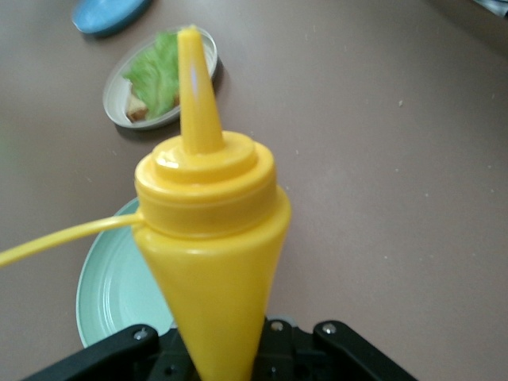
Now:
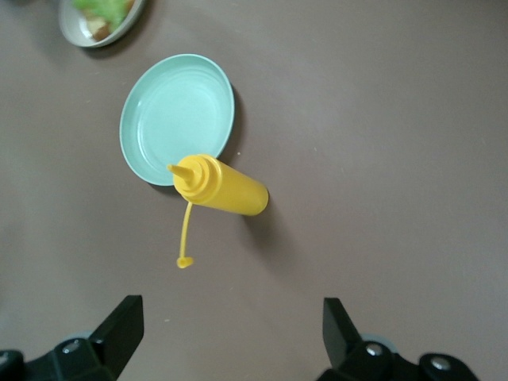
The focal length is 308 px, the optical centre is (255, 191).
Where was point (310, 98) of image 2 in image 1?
hidden
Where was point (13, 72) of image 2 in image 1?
[44, 112]
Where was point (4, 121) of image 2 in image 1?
[7, 158]
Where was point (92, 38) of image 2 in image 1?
[126, 117]
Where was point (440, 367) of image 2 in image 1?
on the gripper
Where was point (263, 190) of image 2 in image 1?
out of view
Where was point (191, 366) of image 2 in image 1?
out of view
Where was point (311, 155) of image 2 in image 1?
out of view
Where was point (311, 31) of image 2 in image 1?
[386, 240]
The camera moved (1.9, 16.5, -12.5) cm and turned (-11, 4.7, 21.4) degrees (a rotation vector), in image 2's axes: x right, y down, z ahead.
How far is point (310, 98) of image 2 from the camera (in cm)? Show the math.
In image 1: hidden, so can't triangulate
Estimated depth ≈ 39.7 cm
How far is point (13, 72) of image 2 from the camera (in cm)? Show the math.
In image 1: (44, 112)
Lens distortion: small
Corrected for the turn = (44, 112) rotated by (11, -4.7, -21.4) degrees = (-34, 139)
Parallax in y = 139 - 72 = 67 px
Pixels from centre = 139 - 191 = -52 px
Depth = (focal length · move down - pixels from centre · move ahead) / parallax = (308 · 16.5 - (-52) · (-12.5)) / 67 = (5082 - 650) / 67 = 4432 / 67 = 66.1 cm
